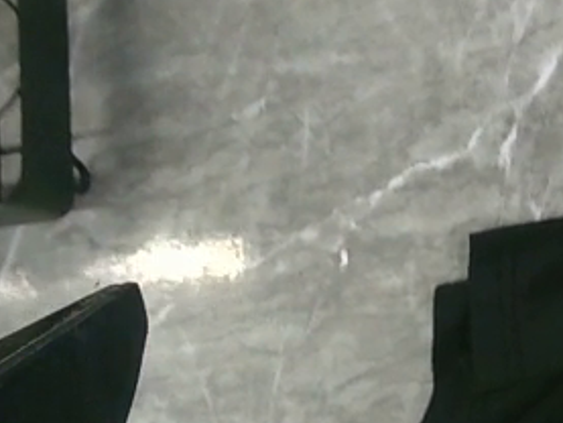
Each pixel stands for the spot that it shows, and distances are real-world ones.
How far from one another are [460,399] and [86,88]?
23.3cm

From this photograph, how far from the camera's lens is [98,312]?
0.134 meters

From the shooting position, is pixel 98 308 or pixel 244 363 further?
pixel 244 363

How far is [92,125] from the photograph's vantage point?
1.328 feet

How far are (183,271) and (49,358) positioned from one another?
0.890 feet

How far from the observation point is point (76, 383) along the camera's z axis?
12.4cm

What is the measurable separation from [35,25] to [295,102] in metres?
0.118

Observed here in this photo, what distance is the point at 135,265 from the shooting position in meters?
0.391

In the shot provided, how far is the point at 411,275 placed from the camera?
1.195 feet

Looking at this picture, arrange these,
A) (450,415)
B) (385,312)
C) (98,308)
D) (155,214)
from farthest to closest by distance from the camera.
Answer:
(155,214) > (385,312) > (450,415) > (98,308)

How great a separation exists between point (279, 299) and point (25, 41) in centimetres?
15.5

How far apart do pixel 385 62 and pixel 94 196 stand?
0.504 feet

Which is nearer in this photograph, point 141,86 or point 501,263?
point 501,263

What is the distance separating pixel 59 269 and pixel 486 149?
0.210 meters

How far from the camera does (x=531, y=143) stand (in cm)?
36.2

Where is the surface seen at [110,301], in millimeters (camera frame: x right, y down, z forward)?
(-28, 15, 139)

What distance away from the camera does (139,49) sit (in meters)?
0.405

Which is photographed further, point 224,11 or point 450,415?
point 224,11

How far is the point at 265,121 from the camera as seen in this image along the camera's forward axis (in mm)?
388

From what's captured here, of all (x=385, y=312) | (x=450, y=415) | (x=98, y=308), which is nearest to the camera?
(x=98, y=308)

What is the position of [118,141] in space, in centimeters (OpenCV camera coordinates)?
(-7.7, -3.4, 40.1)

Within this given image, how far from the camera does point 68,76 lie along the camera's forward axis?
0.384 metres

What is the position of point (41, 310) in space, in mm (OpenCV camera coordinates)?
(-112, 47, 397)
